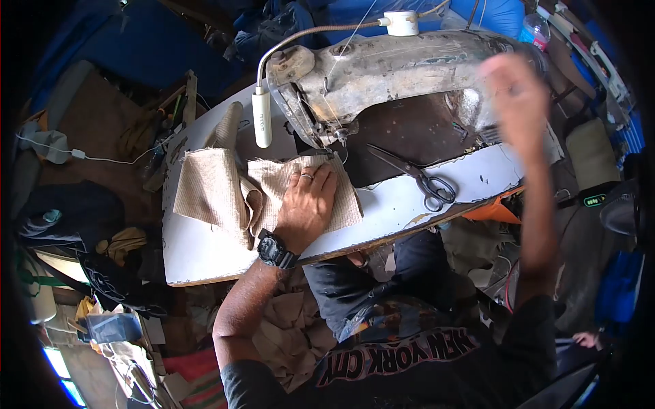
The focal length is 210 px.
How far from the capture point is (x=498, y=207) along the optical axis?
13.85 inches

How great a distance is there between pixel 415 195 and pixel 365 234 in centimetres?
11.4

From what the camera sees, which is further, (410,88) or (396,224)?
(396,224)

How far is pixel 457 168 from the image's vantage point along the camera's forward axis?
1.136ft

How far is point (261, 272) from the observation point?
31.5 centimetres

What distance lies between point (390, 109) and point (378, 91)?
21.3 centimetres

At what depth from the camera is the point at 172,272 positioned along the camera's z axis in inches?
18.01

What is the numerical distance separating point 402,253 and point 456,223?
576 mm

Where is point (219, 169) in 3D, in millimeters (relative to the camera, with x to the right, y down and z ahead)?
(-220, -64, 368)

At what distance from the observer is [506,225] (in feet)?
2.94

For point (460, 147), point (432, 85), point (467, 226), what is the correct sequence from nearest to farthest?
point (432, 85), point (460, 147), point (467, 226)

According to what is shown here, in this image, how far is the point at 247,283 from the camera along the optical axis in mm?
313

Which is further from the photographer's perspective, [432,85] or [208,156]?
[208,156]

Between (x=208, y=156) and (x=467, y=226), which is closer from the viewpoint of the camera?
(x=208, y=156)

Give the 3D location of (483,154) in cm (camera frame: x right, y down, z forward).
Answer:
(31.0, -9.6, 33.6)

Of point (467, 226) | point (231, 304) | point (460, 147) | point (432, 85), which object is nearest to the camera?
point (432, 85)

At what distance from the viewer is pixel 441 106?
0.39 m

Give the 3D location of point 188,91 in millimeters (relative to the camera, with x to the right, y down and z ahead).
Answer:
(-725, -562, 775)

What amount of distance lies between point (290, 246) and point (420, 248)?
35.7 centimetres

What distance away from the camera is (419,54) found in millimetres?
177

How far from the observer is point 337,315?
53.4cm

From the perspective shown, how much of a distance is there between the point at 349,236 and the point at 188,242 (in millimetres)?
436

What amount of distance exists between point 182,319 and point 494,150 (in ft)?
6.62
